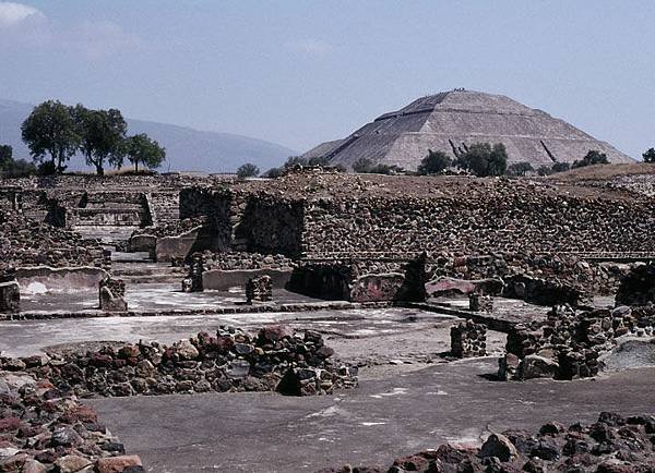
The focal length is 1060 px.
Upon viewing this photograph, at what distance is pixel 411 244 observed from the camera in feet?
106

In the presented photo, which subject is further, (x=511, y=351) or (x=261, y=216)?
(x=261, y=216)

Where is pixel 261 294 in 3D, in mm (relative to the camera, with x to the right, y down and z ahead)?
(-1349, 1193, 21578)

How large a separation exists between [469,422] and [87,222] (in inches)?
1566

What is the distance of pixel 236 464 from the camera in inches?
307

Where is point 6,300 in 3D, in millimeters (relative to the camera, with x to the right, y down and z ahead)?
(-5752, 1143, 18906)

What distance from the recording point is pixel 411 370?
13.5 m

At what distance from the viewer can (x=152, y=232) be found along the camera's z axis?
117 ft

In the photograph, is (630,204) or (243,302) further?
(630,204)

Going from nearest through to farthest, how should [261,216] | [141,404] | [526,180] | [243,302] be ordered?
[141,404] < [243,302] < [261,216] < [526,180]

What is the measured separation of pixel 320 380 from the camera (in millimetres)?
11281

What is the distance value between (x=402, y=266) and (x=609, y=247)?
15.2 meters

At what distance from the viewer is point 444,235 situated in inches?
1297

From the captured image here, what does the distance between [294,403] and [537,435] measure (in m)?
3.48

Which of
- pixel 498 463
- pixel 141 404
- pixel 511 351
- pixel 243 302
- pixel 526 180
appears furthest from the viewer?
pixel 526 180

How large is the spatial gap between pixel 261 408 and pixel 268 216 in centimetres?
2270

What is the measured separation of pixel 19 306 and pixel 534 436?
13.6m

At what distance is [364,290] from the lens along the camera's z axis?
72.0 feet

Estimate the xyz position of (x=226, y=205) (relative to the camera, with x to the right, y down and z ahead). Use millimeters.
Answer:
(-3261, -1005, 34125)

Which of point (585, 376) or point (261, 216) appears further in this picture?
point (261, 216)

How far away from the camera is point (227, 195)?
34.3 metres

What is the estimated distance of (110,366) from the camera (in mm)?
11242

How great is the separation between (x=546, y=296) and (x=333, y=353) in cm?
1061
